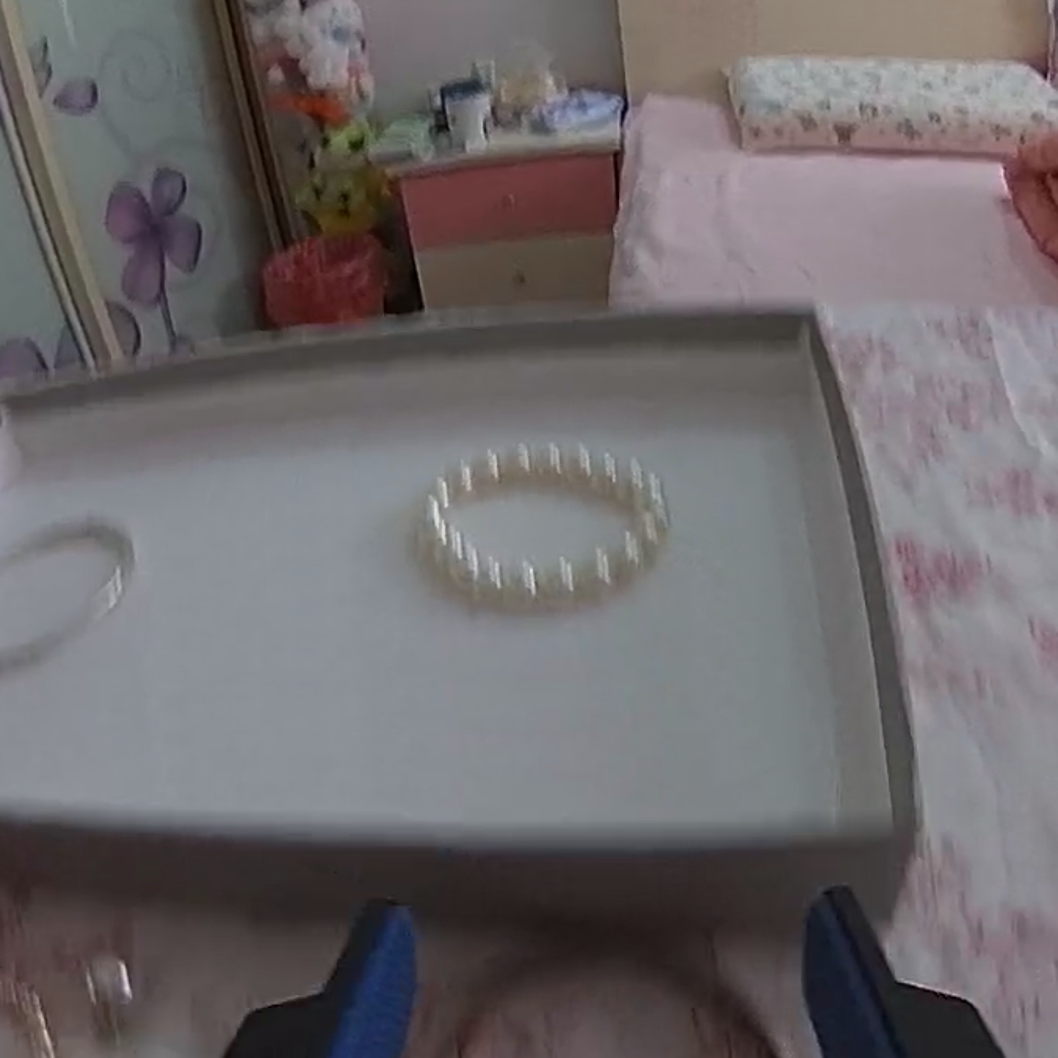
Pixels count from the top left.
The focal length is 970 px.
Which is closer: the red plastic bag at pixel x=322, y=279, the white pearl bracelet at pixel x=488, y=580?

white pearl bracelet

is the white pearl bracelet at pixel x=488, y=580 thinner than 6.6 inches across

Yep

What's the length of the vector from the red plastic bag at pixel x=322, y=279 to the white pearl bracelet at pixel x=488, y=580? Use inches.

71.0

